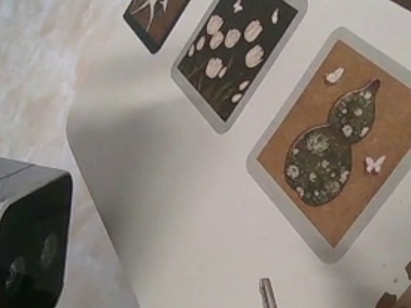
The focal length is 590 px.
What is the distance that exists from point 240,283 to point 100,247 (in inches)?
8.94

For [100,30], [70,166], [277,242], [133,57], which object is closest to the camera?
[277,242]

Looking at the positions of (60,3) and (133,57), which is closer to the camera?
(133,57)

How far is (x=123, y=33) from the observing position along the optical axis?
21.0cm

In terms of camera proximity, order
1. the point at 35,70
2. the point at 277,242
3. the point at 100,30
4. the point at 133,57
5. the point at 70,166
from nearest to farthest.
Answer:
the point at 277,242
the point at 133,57
the point at 70,166
the point at 100,30
the point at 35,70

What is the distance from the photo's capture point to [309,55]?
0.439 feet

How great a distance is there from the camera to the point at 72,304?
0.348 metres

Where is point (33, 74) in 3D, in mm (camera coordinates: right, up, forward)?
(-142, 66, 522)

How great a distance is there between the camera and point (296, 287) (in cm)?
11.6

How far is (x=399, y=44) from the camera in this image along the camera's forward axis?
0.114 metres

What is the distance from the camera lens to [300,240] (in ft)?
0.390

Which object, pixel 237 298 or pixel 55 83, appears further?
pixel 55 83

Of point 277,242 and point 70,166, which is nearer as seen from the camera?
point 277,242

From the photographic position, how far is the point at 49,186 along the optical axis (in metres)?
0.165

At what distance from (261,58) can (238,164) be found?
27 millimetres

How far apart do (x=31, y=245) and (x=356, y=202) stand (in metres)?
0.091

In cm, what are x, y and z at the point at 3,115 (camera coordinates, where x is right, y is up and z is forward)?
(-17.4, 3.3, 54.3)

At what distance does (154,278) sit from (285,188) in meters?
0.048

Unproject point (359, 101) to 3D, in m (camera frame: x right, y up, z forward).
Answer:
(0.032, 0.011, 0.118)

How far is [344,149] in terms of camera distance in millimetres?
117

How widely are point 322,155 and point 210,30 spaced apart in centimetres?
6.3

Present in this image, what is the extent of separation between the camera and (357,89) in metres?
0.119

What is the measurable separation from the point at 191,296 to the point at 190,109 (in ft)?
0.171
